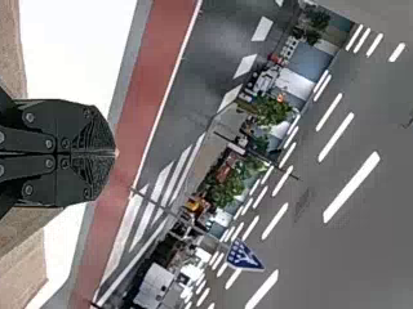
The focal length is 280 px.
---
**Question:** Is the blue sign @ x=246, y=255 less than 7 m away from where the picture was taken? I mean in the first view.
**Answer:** Yes

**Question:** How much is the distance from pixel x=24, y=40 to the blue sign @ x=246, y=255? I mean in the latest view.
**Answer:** Approx. 3.51 m

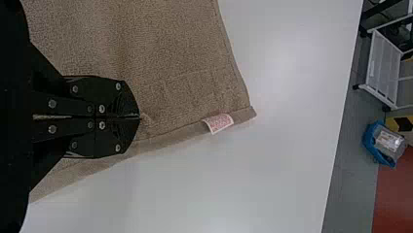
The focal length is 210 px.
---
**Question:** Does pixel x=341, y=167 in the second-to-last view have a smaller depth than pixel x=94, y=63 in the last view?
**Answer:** No

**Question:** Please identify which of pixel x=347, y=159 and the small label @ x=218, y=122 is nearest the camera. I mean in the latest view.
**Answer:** The small label @ x=218, y=122

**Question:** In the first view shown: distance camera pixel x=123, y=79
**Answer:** Approx. 2.21 m

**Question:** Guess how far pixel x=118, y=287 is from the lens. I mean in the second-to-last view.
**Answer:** Approx. 6.55 m

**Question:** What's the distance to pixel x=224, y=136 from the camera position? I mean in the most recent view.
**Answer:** Approx. 0.25 m

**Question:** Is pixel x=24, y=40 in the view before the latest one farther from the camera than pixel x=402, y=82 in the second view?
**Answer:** No

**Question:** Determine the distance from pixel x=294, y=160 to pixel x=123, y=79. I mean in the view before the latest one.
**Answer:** Approx. 7.86 m

